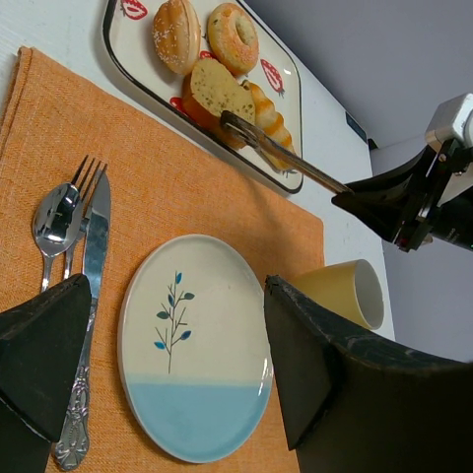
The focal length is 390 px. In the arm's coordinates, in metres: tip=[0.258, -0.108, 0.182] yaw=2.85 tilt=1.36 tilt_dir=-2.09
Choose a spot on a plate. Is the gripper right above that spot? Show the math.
Plate: at (195, 360)
Where the gripper would land: (5, 326)
Error right in the image ≈ 0.173 m
Error up in the image ≈ -0.012 m
Image right, in the arm's axes = (cos(yaw), sin(yaw)) = (cos(2.85), sin(2.85)) = (-0.958, 0.287)
Image up, in the arm's axes = (-sin(yaw), cos(yaw)) = (-0.287, -0.958)
Move = error right * image right + error up * image up = 0.173 * (-0.958, 0.287) + (-0.012) * (-0.287, -0.958) = (-0.162, 0.061) m
Goal = tip + move = (0.258, -0.108) + (-0.162, 0.061) = (0.096, -0.047) m
Distance to move = sqrt((-0.162)^2 + 0.061^2) = 0.173 m
Lined up (within 0.02 m)? 0.173 >= 0.02, so no
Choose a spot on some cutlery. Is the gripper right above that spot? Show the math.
Cutlery: at (57, 217)
Where the gripper would land: (5, 326)
Error right in the image ≈ 0.015 m
Error up in the image ≈ 0.078 m
Image right, in the arm's axes = (cos(yaw), sin(yaw)) = (cos(2.85), sin(2.85)) = (-0.958, 0.287)
Image up, in the arm's axes = (-sin(yaw), cos(yaw)) = (-0.287, -0.958)
Move = error right * image right + error up * image up = 0.015 * (-0.958, 0.287) + 0.078 * (-0.287, -0.958) = (-0.037, -0.070) m
Goal = tip + move = (0.258, -0.108) + (-0.037, -0.070) = (0.221, -0.178) m
Distance to move = sqrt((-0.037)^2 + (-0.070)^2) = 0.079 m
Lined up (within 0.02 m)? 0.079 >= 0.02, so no
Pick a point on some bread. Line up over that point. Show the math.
Bread: at (211, 91)
Where the gripper would land: (5, 326)
Error right in the image ≈ 0.168 m
Error up in the image ≈ 0.283 m
Image right, in the arm's axes = (cos(yaw), sin(yaw)) = (cos(2.85), sin(2.85)) = (-0.958, 0.287)
Image up, in the arm's axes = (-sin(yaw), cos(yaw)) = (-0.287, -0.958)
Move = error right * image right + error up * image up = 0.168 * (-0.958, 0.287) + 0.283 * (-0.287, -0.958) = (-0.242, -0.223) m
Goal = tip + move = (0.258, -0.108) + (-0.242, -0.223) = (0.016, -0.331) m
Distance to move = sqrt((-0.242)^2 + (-0.223)^2) = 0.329 m
Already lined up (within 0.02 m)? 0.329 >= 0.02, so no
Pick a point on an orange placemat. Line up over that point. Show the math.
Orange placemat: at (173, 191)
Where the gripper would land: (5, 326)
Error right in the image ≈ 0.137 m
Error up in the image ≈ 0.150 m
Image right, in the arm's axes = (cos(yaw), sin(yaw)) = (cos(2.85), sin(2.85)) = (-0.958, 0.287)
Image up, in the arm's axes = (-sin(yaw), cos(yaw)) = (-0.287, -0.958)
Move = error right * image right + error up * image up = 0.137 * (-0.958, 0.287) + 0.150 * (-0.287, -0.958) = (-0.174, -0.104) m
Goal = tip + move = (0.258, -0.108) + (-0.174, -0.104) = (0.084, -0.212) m
Distance to move = sqrt((-0.174)^2 + (-0.104)^2) = 0.203 m
Already lined up (within 0.02 m)? 0.203 >= 0.02, so no
